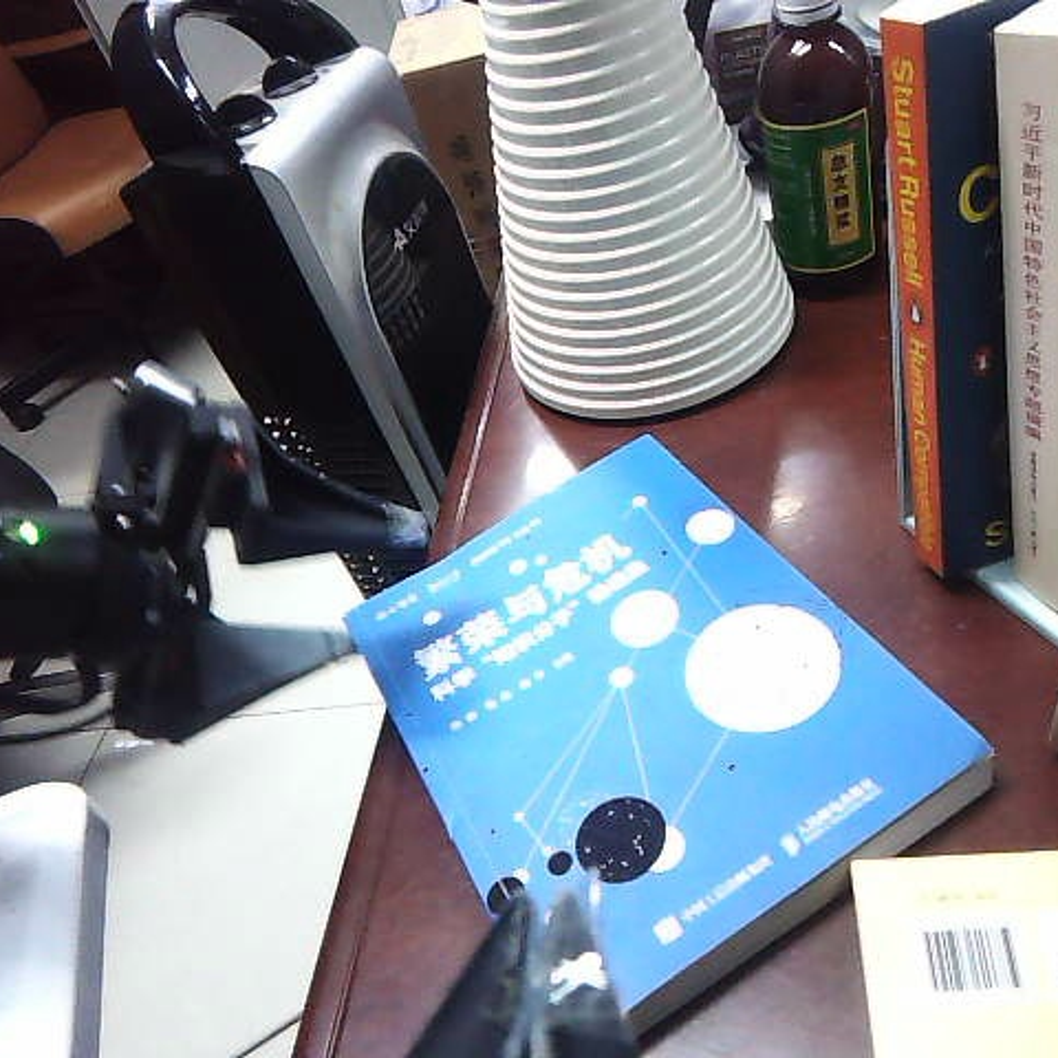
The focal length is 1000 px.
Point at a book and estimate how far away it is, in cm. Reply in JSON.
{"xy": [631, 704], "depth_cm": 39.4}
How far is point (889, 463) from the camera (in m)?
0.473
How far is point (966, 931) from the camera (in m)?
0.309
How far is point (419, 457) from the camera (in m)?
0.569
